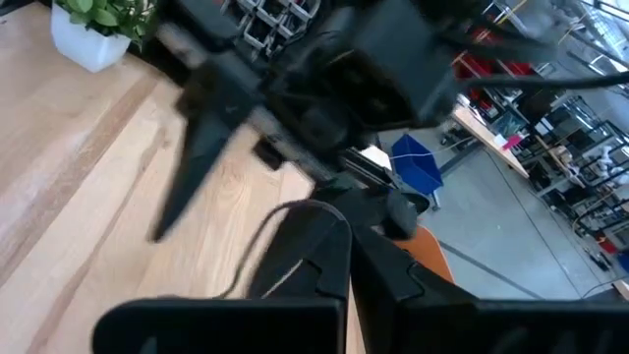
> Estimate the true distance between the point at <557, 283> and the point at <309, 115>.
approximately 4.85 m
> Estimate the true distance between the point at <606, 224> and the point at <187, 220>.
approximately 6.10 m
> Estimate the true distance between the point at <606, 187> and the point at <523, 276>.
approximately 2.49 m
